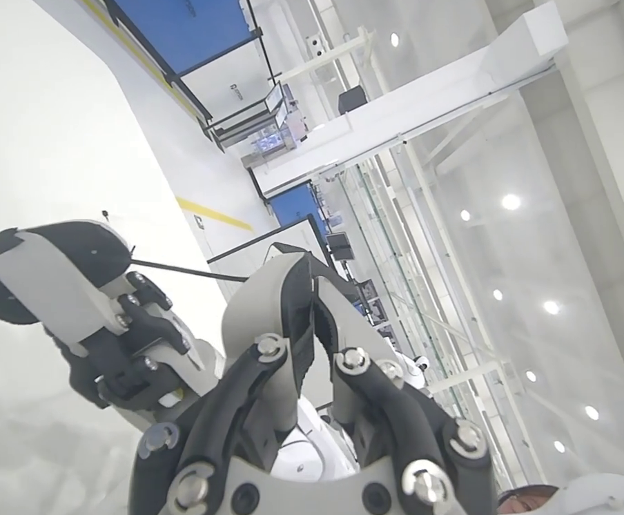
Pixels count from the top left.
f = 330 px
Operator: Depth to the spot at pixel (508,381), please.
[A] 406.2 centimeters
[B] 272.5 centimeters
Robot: A
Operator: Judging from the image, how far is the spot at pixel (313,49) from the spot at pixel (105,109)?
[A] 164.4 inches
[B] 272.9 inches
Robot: A
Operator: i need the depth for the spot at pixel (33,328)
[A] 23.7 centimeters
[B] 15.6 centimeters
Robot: A
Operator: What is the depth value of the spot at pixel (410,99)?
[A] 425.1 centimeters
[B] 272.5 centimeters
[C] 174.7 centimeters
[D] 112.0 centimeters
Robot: B
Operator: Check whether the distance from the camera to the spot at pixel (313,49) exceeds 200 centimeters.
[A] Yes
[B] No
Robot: A
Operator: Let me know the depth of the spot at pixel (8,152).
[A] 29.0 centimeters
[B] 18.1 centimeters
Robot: A
